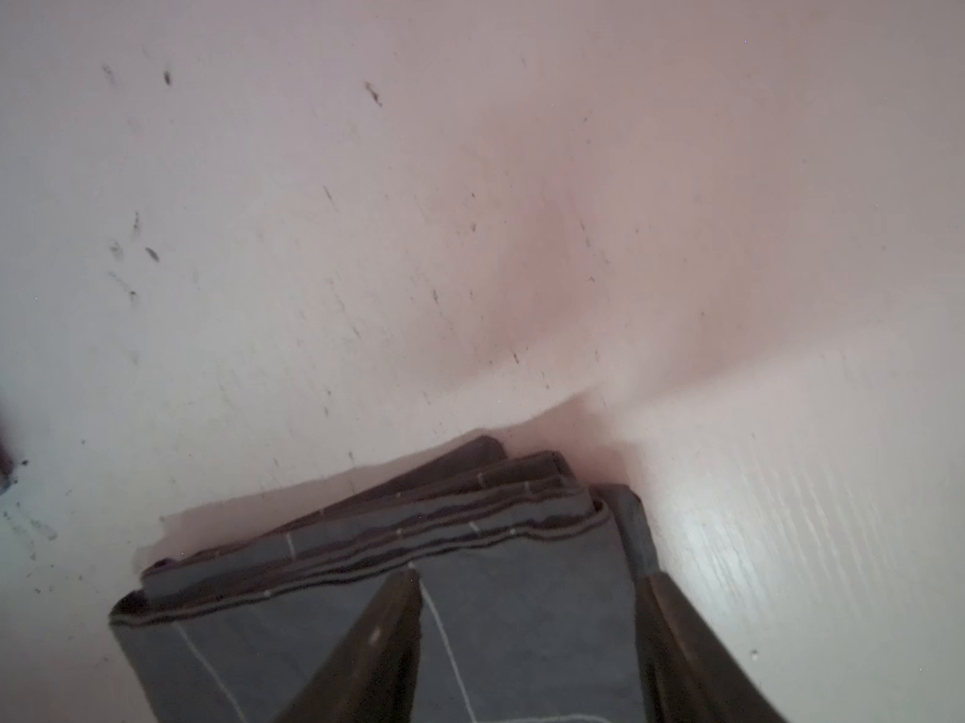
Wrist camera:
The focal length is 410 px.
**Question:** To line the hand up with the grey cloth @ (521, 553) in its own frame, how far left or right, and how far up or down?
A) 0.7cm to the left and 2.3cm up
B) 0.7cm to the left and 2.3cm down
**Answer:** B

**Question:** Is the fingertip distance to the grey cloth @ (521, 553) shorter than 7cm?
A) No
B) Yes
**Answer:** B

